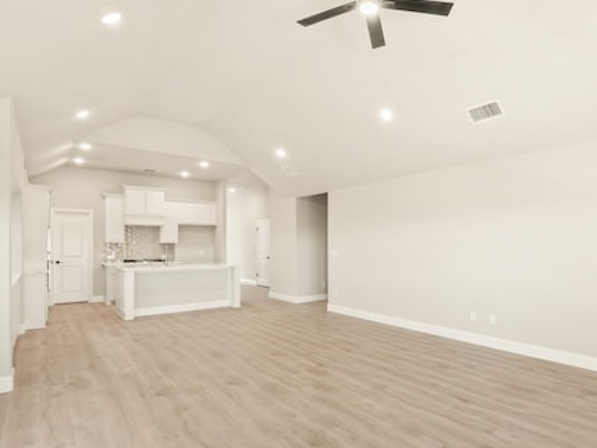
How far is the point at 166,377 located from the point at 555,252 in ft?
14.5

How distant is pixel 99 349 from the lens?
5253 millimetres

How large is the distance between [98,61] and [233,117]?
9.57ft

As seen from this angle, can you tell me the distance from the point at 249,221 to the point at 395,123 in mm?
8964

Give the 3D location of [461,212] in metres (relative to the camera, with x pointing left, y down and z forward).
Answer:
(-2.27, -0.16, 5.10)

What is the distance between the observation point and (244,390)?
3.59m

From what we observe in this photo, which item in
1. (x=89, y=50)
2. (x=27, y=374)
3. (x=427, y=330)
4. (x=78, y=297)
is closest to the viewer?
(x=89, y=50)

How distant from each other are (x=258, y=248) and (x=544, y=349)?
31.2 feet

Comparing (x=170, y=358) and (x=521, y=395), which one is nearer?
(x=521, y=395)

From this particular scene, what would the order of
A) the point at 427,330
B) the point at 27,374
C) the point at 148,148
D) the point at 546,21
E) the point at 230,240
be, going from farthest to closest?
the point at 230,240 > the point at 148,148 > the point at 427,330 > the point at 27,374 > the point at 546,21

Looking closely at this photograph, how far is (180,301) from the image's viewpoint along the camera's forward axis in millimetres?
7829

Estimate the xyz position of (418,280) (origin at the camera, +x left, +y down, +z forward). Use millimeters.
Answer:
(-1871, 878, 5745)

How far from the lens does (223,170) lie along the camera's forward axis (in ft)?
30.2

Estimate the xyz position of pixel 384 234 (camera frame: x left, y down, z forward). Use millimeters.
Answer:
(-1490, 186, 6413)

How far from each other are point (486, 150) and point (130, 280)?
6134mm

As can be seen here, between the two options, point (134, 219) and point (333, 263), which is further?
point (134, 219)

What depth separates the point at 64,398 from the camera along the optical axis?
3636mm

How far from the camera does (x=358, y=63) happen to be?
13.5 ft

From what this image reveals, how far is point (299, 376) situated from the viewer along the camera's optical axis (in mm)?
3891

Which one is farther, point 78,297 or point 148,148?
point 78,297

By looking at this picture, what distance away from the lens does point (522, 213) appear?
4367mm

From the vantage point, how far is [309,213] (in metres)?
9.01

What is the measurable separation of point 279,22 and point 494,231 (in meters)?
3.43
